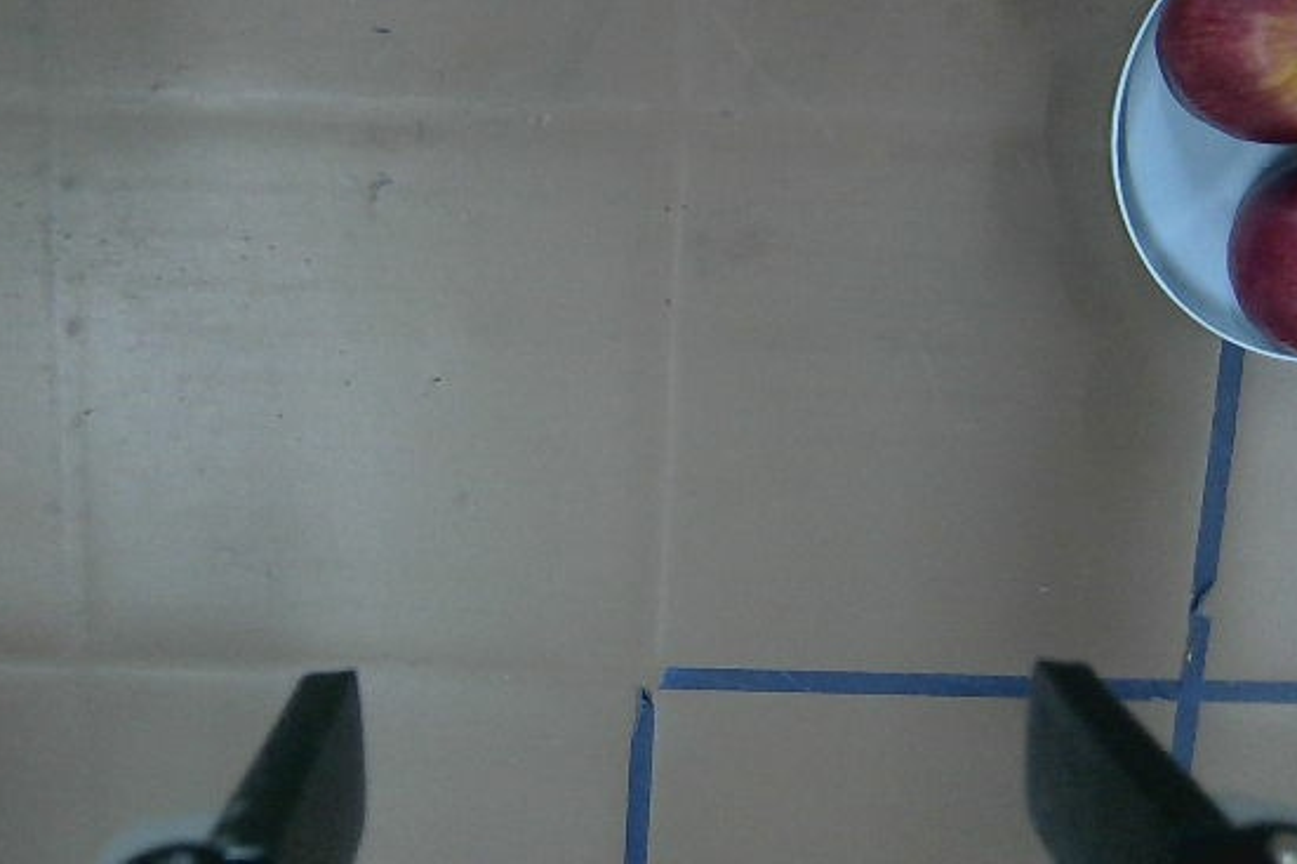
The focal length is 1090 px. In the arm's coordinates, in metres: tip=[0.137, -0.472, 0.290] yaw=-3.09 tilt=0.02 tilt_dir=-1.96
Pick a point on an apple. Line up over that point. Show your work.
Apple: at (1258, 17)
Where the gripper would land: (635, 386)
Gap right in the image ≈ 0.205 m
Gap up in the image ≈ 0.131 m
Image right, in the arm's axes = (cos(yaw), sin(yaw)) = (cos(-3.09), sin(-3.09)) = (-0.999, -0.052)
Image up, in the arm's axes = (-sin(yaw), cos(yaw)) = (0.052, -0.999)
Move = gap right × image right + gap up × image up = 0.205 × (-0.999, -0.052) + 0.131 × (0.052, -0.999) = (-0.198, -0.142) m
Target = tip + move = (0.137, -0.472) + (-0.198, -0.142) = (-0.061, -0.614) m
Length of the move = √((-0.198)² + (-0.142)²) = 0.244 m
Lined up before the move (within 0.02 m)? 0.244 ≥ 0.02, so no
